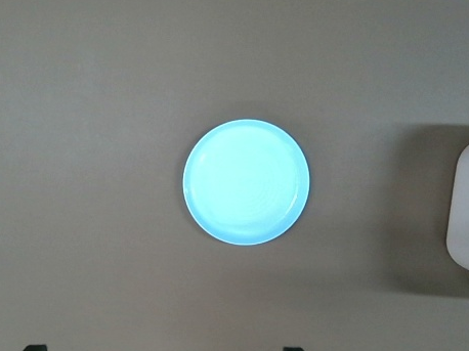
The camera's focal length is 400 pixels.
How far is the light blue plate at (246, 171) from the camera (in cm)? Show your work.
Real size: about 18.7 cm
Edge pixels: (183, 182), (309, 182)
Apparent size = 309 - 183 = 126 px
Depth = focal length * real size / apparent size = 400 * 18.7 / 126 = 59.4 cm
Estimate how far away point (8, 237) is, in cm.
64.0
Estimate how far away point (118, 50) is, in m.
0.594
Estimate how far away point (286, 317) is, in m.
0.631
